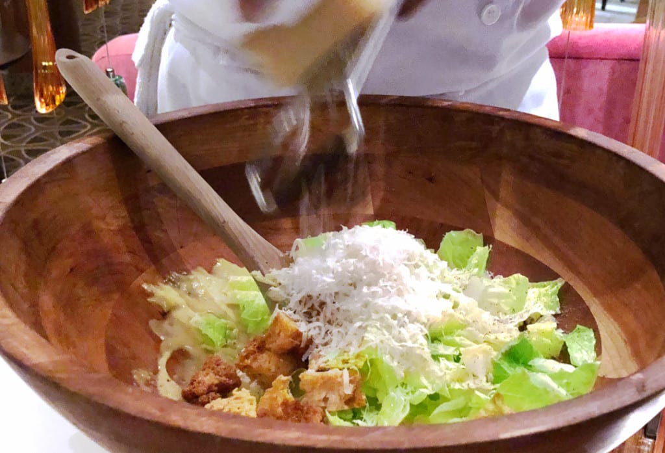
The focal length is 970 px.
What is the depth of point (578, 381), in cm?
47.6
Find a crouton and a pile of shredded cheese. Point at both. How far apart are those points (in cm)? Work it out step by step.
Crouton: pixel (332, 389), depth ≈ 49.0 cm
Pile of shredded cheese: pixel (375, 297), depth ≈ 54.5 cm
Gap across the image ≈ 4.9 cm
Depth gap = 54.5 - 49.0 = 5.5 cm
Total distance = sqrt(gap across the image^2 + depth gap^2) = sqrt(4.9^2 + 5.5^2) = 7.4 cm
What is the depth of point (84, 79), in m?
0.585
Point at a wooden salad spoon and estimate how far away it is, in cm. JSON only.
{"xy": [167, 162], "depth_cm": 58.3}
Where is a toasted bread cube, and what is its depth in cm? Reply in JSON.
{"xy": [286, 404], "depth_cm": 47.8}
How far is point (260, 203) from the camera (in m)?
0.639
